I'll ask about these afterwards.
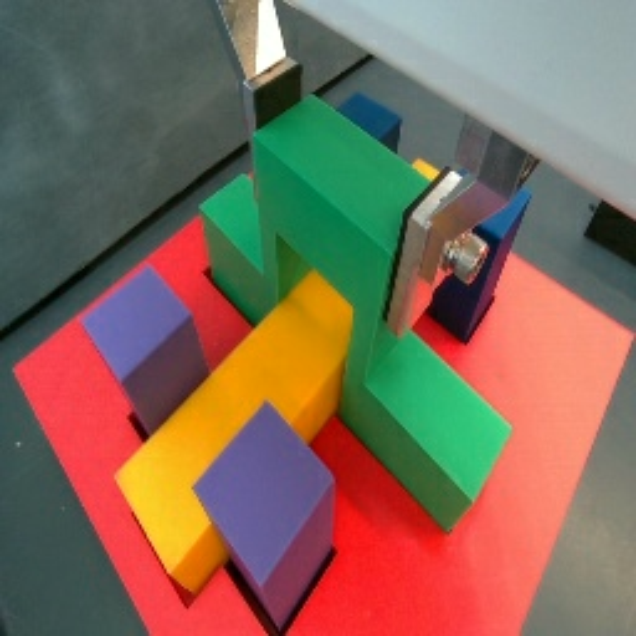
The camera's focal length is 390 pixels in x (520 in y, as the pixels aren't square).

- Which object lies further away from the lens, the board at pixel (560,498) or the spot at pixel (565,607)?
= spot at pixel (565,607)
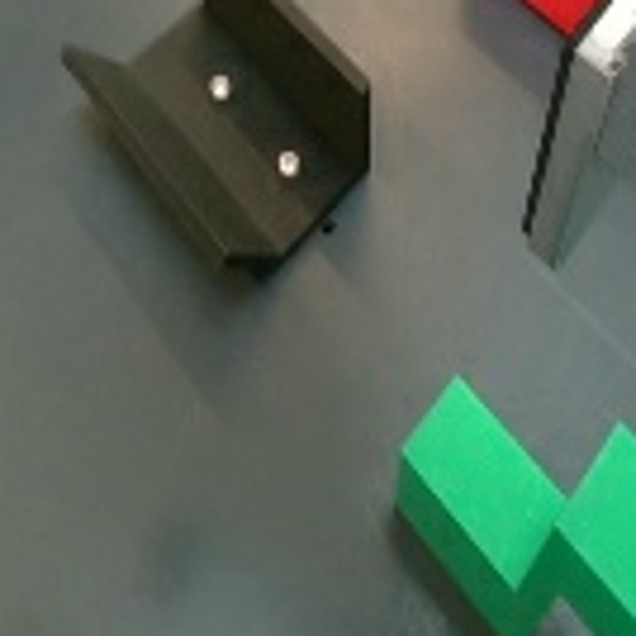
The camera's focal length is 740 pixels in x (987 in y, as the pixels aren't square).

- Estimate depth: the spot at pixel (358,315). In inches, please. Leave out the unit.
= 13.0
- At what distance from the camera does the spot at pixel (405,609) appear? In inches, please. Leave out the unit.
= 11.3
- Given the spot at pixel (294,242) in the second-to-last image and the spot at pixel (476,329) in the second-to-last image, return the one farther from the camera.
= spot at pixel (476,329) in the second-to-last image
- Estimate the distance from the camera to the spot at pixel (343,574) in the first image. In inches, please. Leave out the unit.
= 5.9
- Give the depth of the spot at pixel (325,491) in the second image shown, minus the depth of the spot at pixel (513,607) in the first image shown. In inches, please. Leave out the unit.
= 6.3
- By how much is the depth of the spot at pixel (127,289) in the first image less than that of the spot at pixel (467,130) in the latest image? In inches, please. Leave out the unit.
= 8.5
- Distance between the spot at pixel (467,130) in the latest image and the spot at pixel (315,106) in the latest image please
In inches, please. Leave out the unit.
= 3.0
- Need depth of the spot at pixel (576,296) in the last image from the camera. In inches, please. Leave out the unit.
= 12.9
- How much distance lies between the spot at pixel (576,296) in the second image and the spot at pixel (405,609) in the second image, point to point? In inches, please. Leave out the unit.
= 5.0
